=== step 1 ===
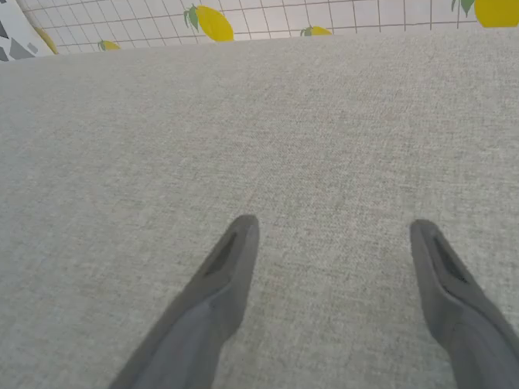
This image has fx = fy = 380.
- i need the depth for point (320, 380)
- 3.5 inches
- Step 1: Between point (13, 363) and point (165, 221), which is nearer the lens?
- point (13, 363)
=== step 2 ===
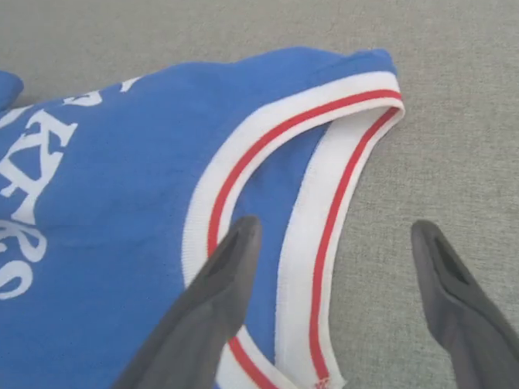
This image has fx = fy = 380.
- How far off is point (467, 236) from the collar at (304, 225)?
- 2.9 inches
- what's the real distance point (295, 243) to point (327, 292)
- 1.1 inches
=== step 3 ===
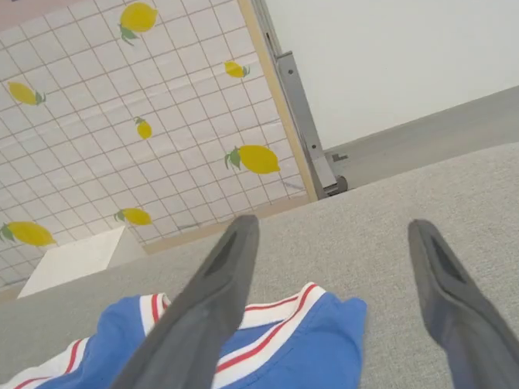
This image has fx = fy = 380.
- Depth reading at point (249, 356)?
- 10.3 inches
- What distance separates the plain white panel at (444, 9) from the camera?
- 35.4 inches
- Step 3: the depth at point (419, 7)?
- 35.4 inches
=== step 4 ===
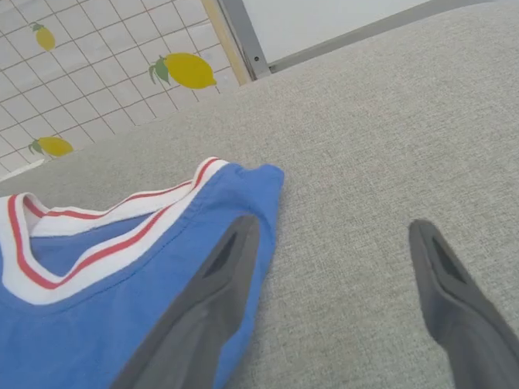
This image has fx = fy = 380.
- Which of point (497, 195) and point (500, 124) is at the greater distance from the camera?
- point (500, 124)
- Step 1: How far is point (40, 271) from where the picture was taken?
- 5.9 inches
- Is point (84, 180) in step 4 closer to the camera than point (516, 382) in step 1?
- no
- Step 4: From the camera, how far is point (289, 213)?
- 7.7 inches
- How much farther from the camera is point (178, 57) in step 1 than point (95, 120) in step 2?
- 4.3 inches
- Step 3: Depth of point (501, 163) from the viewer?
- 14.7 inches
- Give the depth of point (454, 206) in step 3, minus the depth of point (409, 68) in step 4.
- 3.0 inches
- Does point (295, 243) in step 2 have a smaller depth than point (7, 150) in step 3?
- yes
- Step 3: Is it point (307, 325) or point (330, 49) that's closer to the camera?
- point (307, 325)
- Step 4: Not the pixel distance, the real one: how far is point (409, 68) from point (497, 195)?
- 5.3 inches
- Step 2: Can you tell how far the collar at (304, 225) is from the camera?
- 7.0 inches
